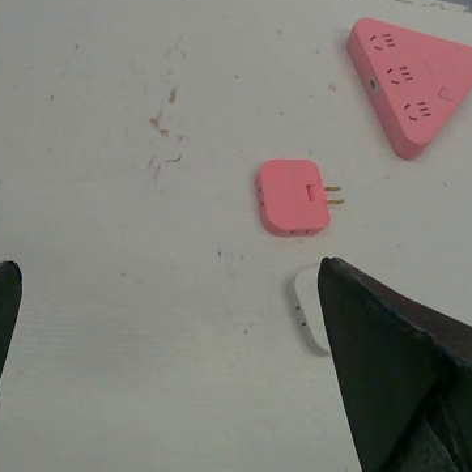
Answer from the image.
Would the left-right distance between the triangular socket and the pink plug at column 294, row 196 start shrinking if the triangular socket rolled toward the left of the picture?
yes
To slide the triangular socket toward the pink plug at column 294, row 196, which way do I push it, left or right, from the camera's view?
left
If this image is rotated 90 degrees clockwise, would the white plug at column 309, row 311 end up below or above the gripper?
below
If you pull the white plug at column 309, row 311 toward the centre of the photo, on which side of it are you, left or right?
left
